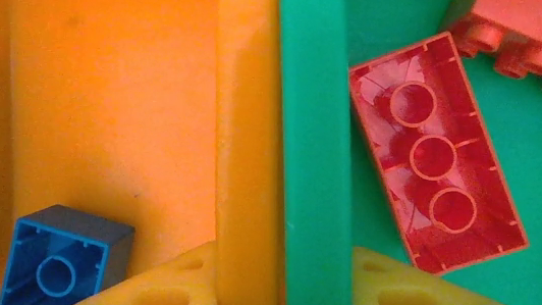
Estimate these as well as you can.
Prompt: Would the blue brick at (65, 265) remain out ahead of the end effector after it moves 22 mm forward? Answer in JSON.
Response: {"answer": true}

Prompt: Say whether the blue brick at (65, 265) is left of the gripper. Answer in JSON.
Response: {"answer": true}

